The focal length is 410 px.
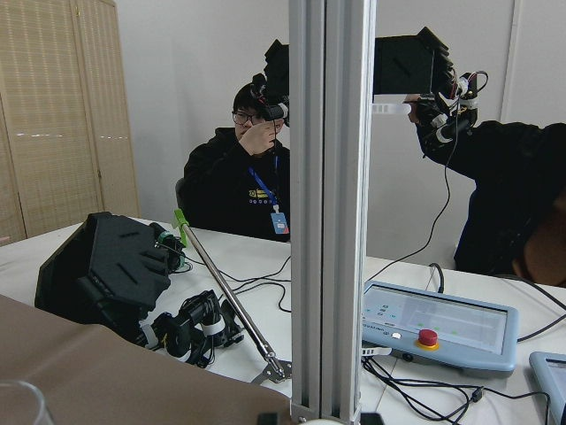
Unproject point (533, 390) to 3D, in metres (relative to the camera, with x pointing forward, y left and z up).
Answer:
(0.600, -0.368, -0.264)

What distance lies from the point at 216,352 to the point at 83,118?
1.772m

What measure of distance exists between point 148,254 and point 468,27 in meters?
1.845

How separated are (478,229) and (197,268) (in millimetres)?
871

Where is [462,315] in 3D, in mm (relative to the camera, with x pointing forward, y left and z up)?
(752, -328, -192)

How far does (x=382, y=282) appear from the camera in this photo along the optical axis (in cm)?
95.9

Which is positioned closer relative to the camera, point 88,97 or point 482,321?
point 482,321

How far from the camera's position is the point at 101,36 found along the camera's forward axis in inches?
84.17

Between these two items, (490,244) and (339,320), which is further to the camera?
(490,244)

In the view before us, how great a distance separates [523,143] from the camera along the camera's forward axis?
1.188 m

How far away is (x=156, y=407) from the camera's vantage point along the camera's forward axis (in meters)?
0.445

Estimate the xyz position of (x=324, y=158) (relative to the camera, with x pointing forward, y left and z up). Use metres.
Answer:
(0.336, -0.033, 0.043)

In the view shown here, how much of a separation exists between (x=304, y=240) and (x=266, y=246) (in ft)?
2.805

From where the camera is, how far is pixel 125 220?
0.863 metres

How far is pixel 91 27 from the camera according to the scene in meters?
2.068

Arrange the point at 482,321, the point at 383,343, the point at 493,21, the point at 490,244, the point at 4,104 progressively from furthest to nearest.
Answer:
the point at 493,21 > the point at 4,104 > the point at 490,244 > the point at 482,321 > the point at 383,343

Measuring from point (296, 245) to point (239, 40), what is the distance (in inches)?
93.93

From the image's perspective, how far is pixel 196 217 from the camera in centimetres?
140.3

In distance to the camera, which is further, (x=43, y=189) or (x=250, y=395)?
(x=43, y=189)

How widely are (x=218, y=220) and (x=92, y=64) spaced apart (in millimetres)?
1297

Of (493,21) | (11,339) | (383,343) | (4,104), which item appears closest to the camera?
(11,339)

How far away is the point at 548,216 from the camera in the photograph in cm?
114.2

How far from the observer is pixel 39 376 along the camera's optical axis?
0.497 meters
